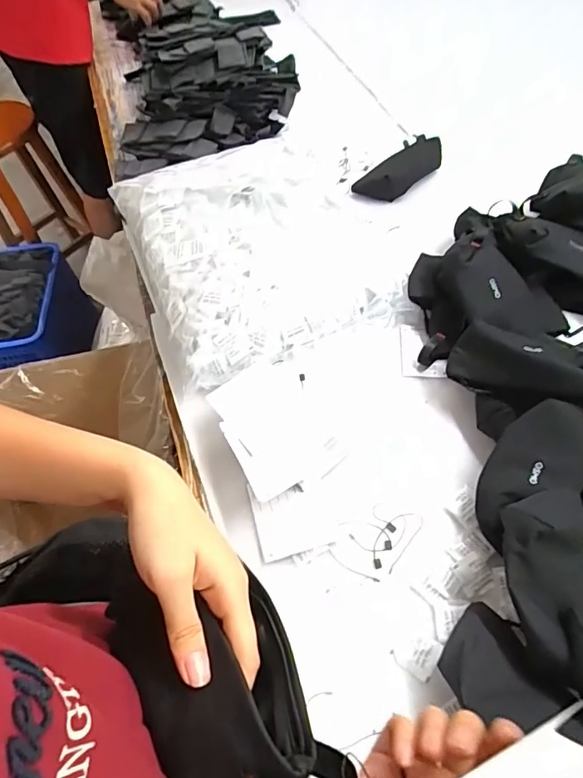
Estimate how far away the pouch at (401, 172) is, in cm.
88.7
